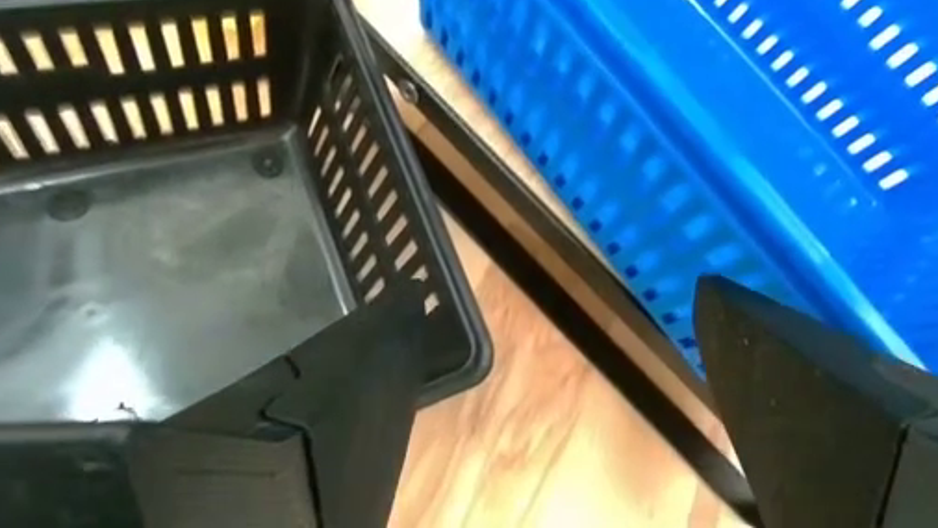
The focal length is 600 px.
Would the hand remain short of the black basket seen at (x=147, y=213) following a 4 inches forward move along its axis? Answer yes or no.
no

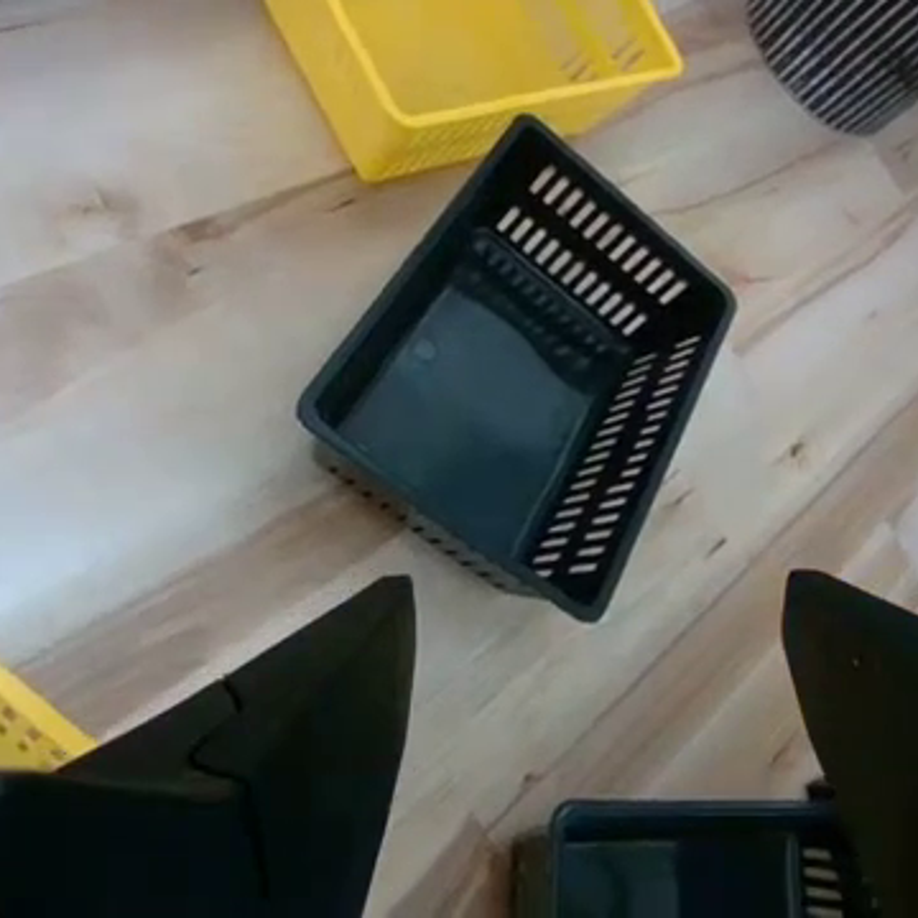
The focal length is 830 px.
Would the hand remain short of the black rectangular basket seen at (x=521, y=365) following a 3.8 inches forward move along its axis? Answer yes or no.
yes

